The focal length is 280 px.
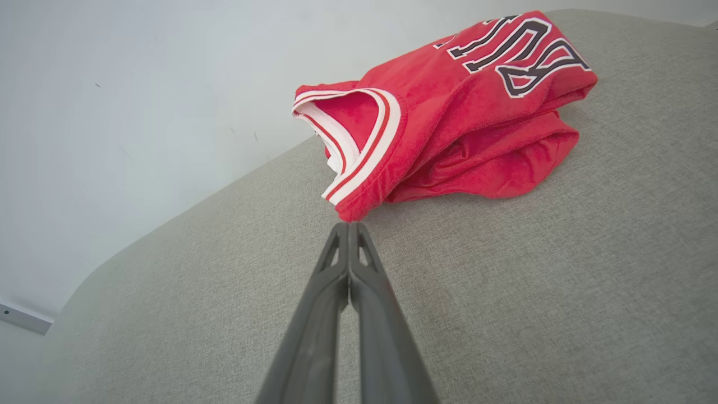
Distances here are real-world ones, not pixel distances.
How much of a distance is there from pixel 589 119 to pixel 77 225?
1028mm

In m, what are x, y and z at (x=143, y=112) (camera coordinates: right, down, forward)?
(-0.430, -0.180, 0.544)

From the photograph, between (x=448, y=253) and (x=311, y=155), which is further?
(x=311, y=155)

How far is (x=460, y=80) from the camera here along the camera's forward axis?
0.637ft

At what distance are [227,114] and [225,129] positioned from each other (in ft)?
0.118

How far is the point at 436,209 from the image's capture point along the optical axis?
8.13 inches

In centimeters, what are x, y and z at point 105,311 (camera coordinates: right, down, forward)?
(-34.7, 15.2, 36.7)

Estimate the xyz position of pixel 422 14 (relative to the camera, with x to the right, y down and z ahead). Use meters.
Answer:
(0.122, -0.343, 0.498)

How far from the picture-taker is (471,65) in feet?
0.671

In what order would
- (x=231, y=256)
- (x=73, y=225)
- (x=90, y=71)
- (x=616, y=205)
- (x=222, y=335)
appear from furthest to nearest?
1. (x=73, y=225)
2. (x=90, y=71)
3. (x=231, y=256)
4. (x=222, y=335)
5. (x=616, y=205)

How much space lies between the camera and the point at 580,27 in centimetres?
30.6

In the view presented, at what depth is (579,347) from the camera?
12.9 cm

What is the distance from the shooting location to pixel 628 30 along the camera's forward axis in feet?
0.865

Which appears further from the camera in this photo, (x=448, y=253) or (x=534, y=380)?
(x=448, y=253)

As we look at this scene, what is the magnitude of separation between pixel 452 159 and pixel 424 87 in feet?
0.184

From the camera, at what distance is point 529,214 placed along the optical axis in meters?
0.176

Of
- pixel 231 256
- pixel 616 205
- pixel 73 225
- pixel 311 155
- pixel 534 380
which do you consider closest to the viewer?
pixel 534 380

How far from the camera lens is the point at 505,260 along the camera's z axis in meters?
0.166

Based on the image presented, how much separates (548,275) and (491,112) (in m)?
0.103

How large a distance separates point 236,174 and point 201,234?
0.324 m

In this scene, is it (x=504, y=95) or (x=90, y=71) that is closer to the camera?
(x=504, y=95)

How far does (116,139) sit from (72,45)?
18.6 cm

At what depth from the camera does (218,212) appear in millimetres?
384
